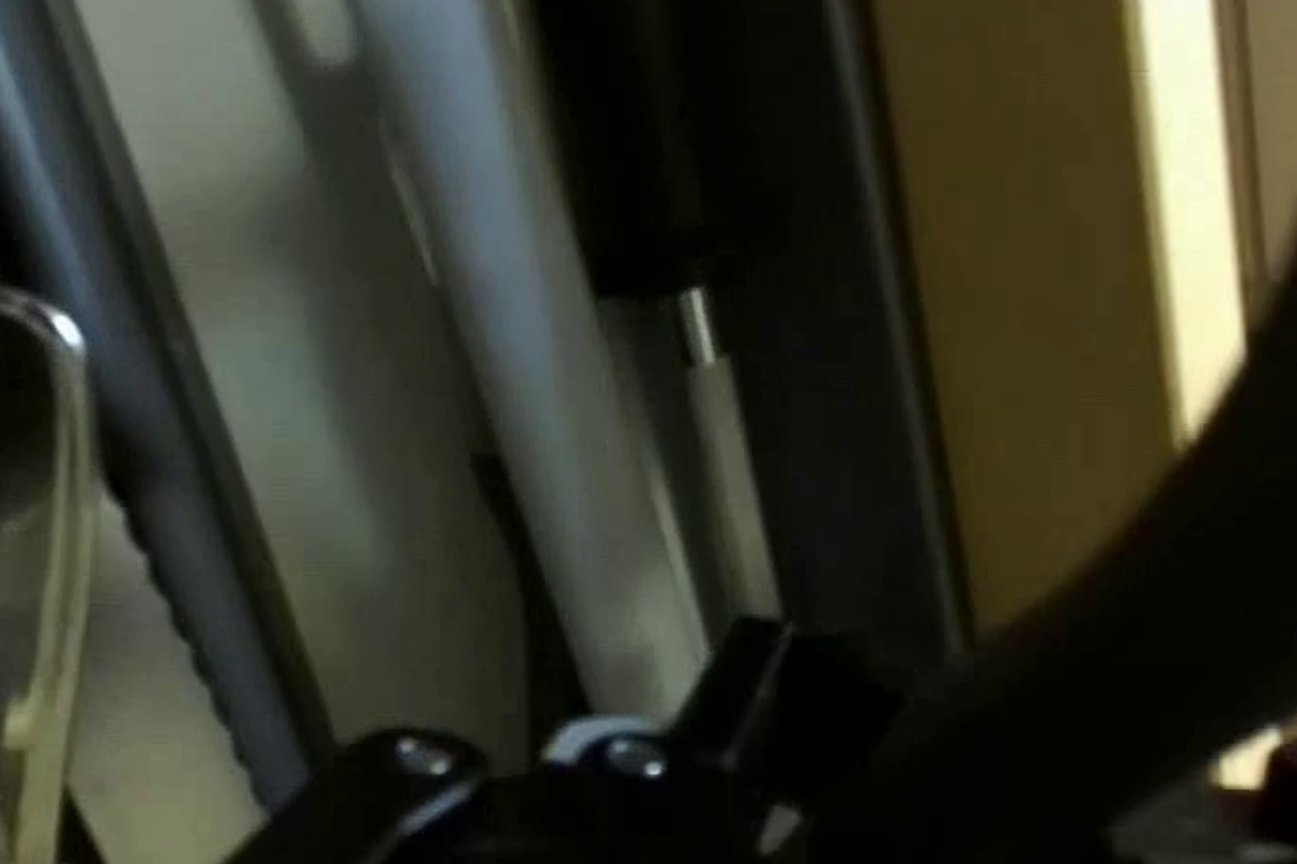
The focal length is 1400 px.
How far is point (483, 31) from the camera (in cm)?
19.2
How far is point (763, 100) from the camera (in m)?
0.214
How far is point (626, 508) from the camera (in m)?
0.220
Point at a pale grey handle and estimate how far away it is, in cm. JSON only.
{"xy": [445, 65], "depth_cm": 19.1}
